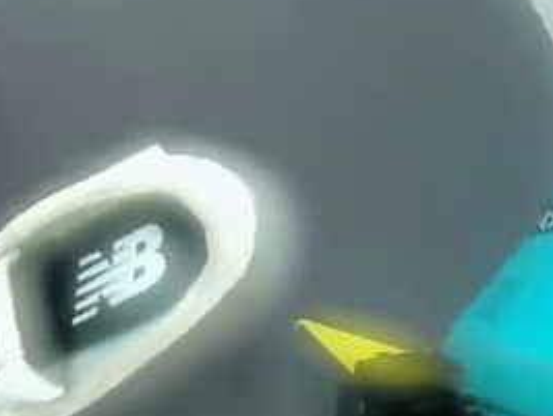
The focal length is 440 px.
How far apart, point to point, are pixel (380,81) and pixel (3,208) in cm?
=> 26.1
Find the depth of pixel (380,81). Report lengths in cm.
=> 29.8
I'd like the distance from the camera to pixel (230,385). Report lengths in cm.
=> 25.8
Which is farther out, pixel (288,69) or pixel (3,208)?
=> pixel (288,69)
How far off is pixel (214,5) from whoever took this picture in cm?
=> 26.0
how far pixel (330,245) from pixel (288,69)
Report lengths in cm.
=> 11.5
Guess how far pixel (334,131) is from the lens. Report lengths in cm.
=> 28.3
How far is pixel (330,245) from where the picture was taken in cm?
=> 28.0
